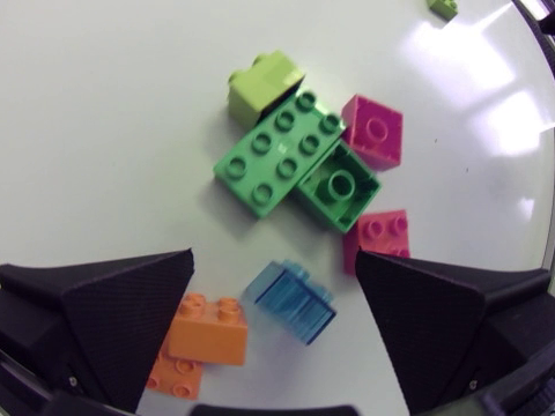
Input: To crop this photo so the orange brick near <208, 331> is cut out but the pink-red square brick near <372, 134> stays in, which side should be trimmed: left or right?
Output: left
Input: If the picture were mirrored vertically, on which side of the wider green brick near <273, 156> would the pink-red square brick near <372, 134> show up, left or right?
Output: right
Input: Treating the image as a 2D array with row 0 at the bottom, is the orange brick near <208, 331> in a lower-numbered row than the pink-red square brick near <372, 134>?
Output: yes
